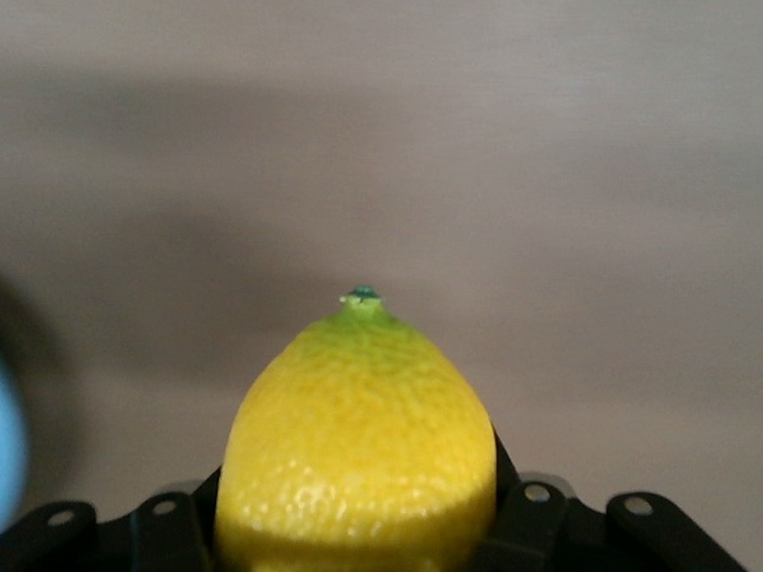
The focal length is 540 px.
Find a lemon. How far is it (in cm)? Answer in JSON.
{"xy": [359, 463], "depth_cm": 9.5}
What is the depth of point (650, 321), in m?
0.288
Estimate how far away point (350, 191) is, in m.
0.253
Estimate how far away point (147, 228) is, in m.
0.250
